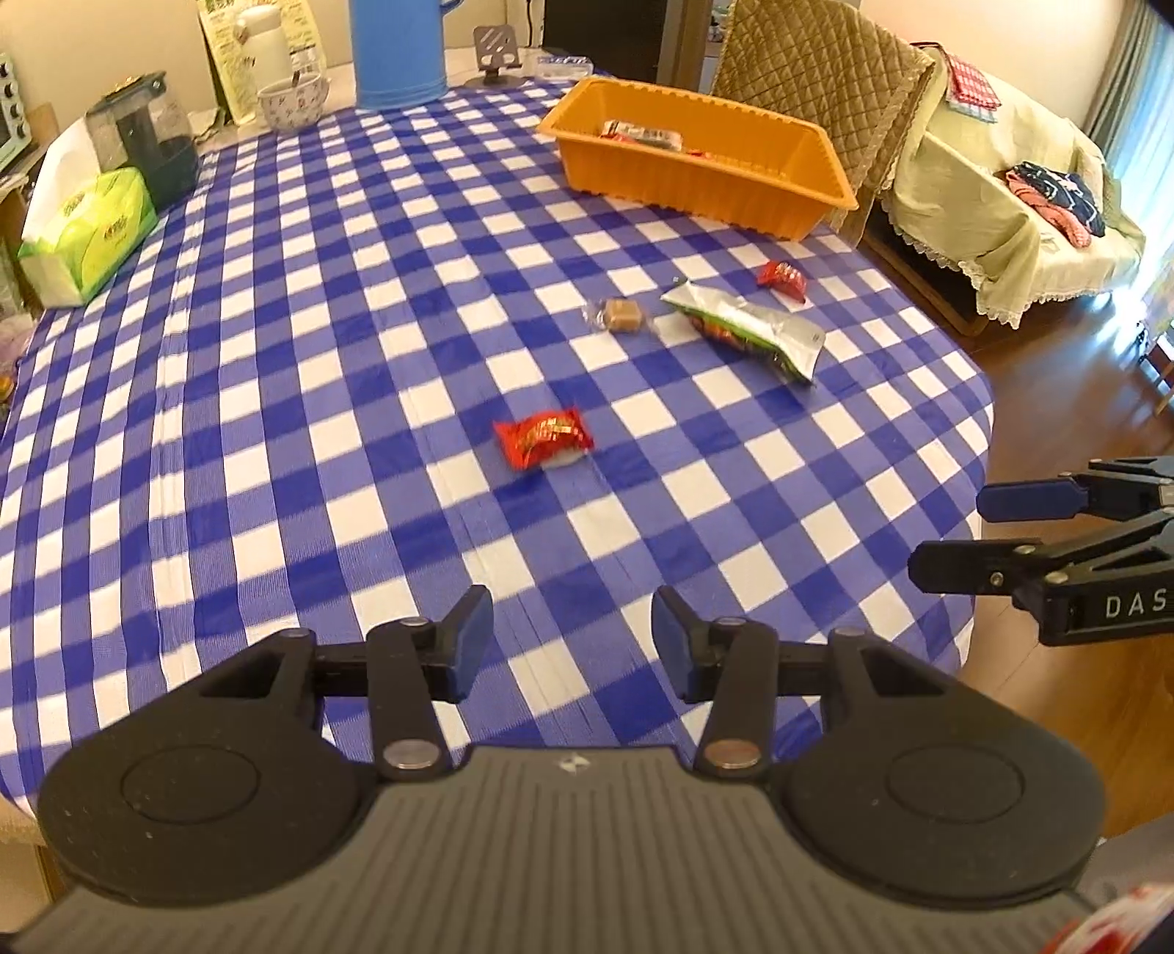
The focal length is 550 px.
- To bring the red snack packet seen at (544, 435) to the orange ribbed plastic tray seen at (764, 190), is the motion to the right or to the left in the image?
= right
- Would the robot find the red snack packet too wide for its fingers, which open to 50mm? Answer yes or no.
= no
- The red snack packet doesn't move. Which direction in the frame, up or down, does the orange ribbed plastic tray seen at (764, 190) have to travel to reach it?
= down
